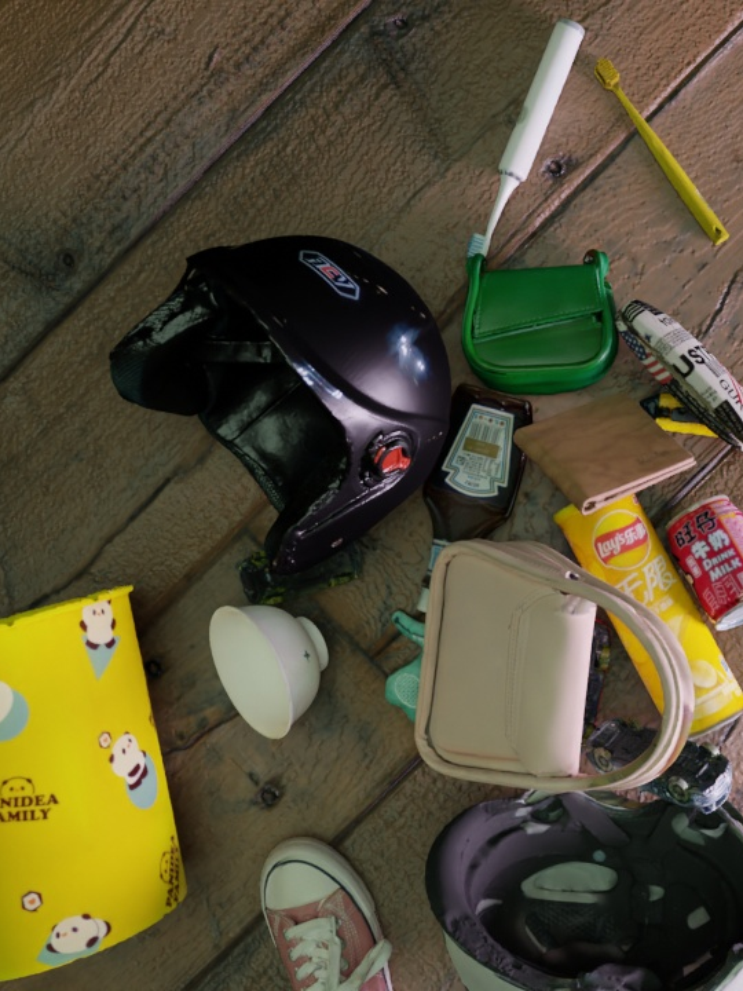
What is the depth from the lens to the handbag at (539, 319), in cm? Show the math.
Opposite edges: (462, 317), (615, 317)
True size across the view ≈ 12.9 cm
Size in the image = 615 - 462 = 153 px
Focal length ≈ 1260 px
Distance = focal length * true size / size in the image = 1260 * 12.9 / 153 = 106.2 cm
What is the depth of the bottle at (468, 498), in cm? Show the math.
Opposite edges: (493, 390), (421, 613)
True size across the view ≈ 19.8 cm
Size in the image = sqrt((493 - 421)^2 + (613 - 390)^2) = 234 px
Distance = focal length * true size / size in the image = 1260 * 19.8 / 234 = 106.6 cm
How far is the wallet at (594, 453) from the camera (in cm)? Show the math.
Opposite edges: (515, 434), (695, 463)
True size across the view ≈ 14.8 cm
Size in the image = sqrt((695 - 515)^2 + (463 - 434)^2) = 182 px
Distance = focal length * true size / size in the image = 1260 * 14.8 / 182 = 102.5 cm
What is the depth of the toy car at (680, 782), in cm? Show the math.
Opposite edges: (587, 738), (732, 790)
True size across the view ≈ 12.2 cm
Size in the image = sqrt((732 - 587)^2 + (790 - 738)^2) = 154 px
Distance = focal length * true size / size in the image = 1260 * 12.2 / 154 = 99.8 cm
